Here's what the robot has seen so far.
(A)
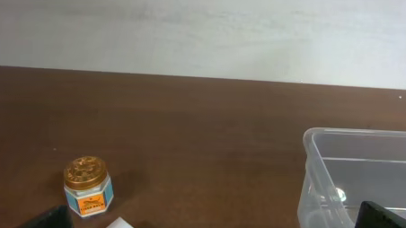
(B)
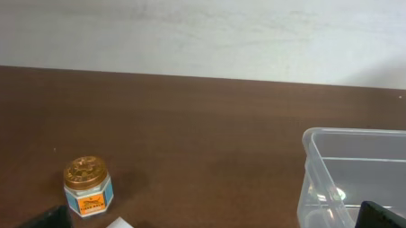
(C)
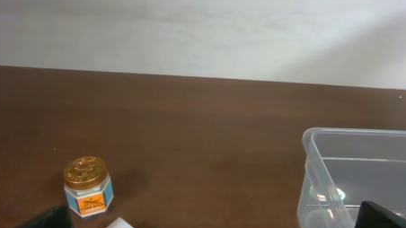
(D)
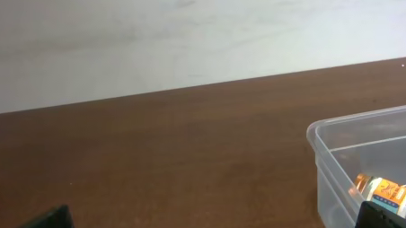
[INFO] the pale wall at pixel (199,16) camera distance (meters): 0.57
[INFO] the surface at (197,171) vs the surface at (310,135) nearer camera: surface at (310,135)
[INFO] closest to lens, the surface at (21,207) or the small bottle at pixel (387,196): small bottle at pixel (387,196)
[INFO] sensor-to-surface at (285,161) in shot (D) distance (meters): 0.38
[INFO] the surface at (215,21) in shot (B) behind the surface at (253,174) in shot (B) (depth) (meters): 0.21
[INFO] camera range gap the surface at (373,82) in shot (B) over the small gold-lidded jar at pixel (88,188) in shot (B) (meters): 0.34
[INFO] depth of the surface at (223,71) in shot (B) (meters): 0.63
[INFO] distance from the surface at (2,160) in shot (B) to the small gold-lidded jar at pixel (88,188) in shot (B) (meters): 0.17
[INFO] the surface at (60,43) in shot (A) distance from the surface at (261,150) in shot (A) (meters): 0.47
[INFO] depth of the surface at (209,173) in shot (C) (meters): 0.36
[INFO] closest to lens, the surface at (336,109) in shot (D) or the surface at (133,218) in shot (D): surface at (133,218) in shot (D)
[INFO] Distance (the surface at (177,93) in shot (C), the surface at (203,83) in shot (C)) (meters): 0.08
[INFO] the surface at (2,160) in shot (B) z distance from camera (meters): 0.37
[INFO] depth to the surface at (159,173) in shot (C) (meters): 0.36
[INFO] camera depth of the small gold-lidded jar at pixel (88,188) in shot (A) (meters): 0.28
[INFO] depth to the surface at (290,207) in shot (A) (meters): 0.32
